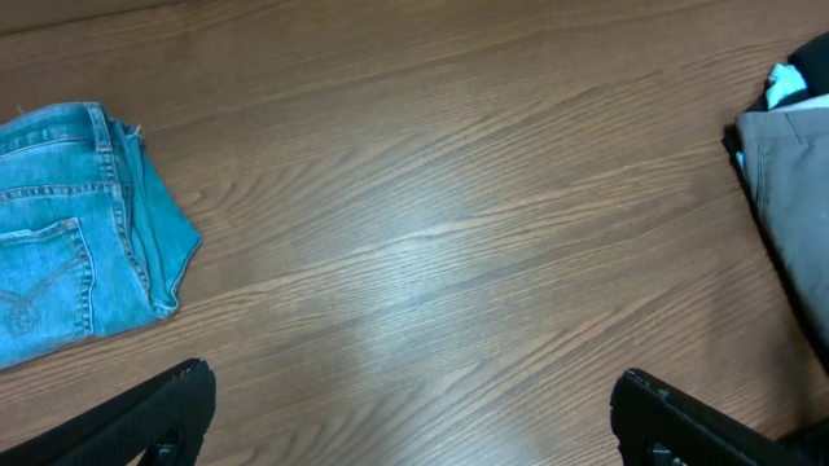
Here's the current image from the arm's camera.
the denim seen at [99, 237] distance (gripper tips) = 43.6cm.
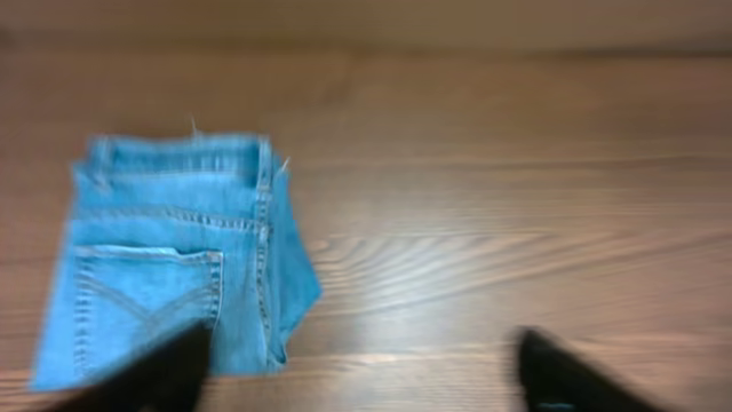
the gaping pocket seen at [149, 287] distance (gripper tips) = 33.3cm.
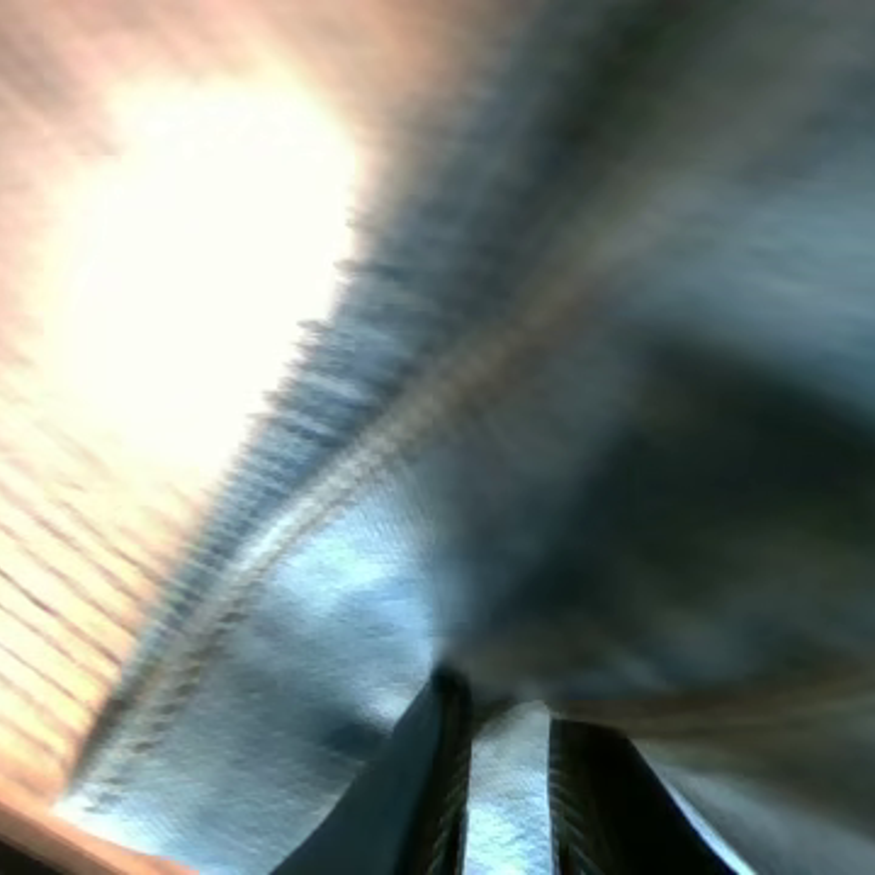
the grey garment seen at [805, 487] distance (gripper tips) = 4.5cm.
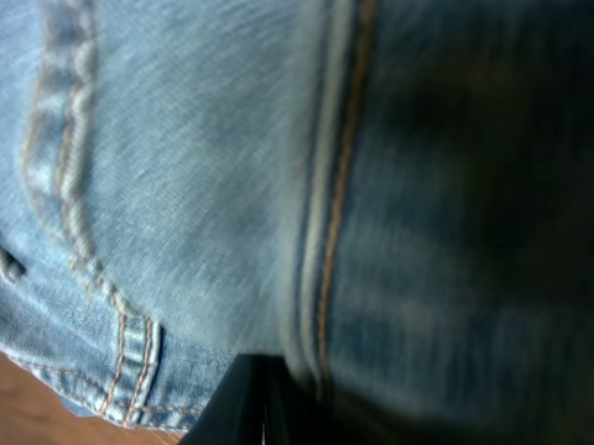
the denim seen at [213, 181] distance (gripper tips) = 4.8cm.
